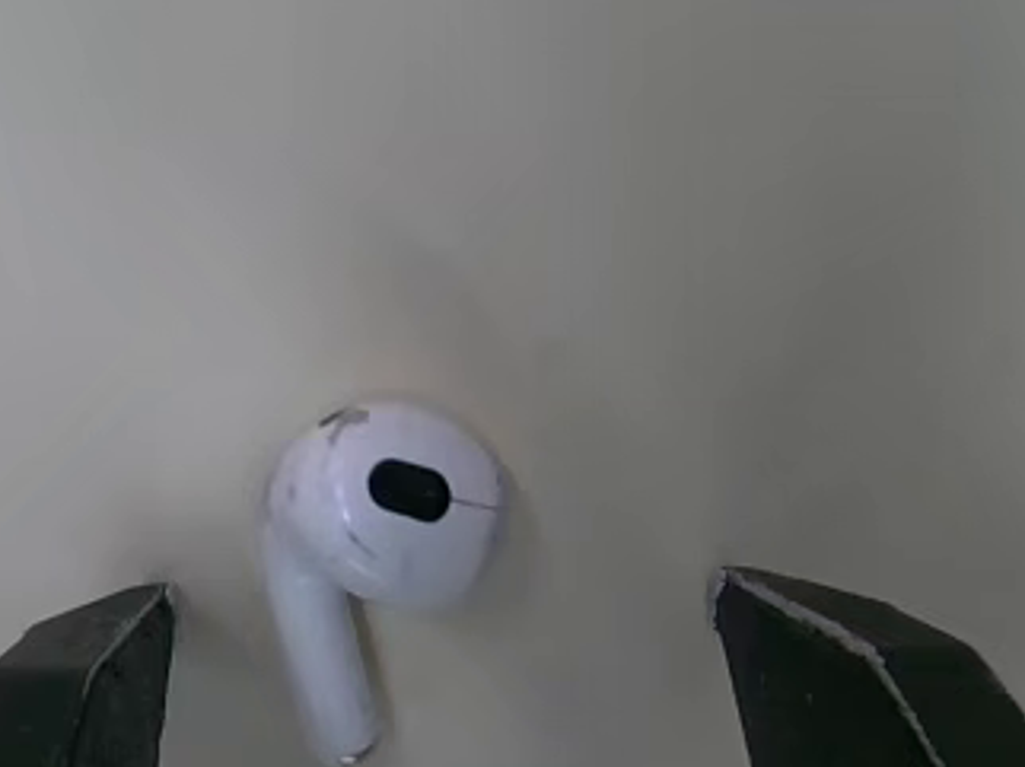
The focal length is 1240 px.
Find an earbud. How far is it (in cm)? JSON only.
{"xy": [383, 498], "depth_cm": 9.2}
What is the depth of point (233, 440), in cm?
9.9
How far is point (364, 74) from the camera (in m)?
0.089
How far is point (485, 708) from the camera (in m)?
0.105
